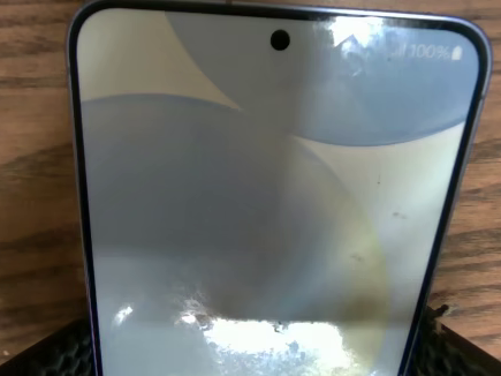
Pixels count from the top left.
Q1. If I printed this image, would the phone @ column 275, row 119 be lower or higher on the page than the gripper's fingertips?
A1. higher

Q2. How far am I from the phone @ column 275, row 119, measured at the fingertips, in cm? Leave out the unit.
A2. 5.7

